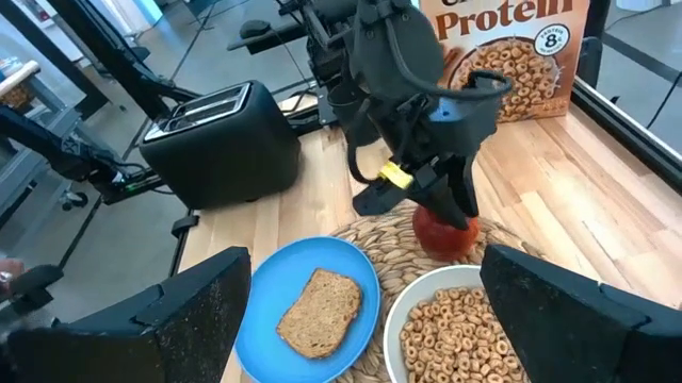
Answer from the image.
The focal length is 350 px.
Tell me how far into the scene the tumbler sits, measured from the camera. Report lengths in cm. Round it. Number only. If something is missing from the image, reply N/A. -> N/A
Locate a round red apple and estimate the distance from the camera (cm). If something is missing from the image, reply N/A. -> (444, 235), 38 centimetres
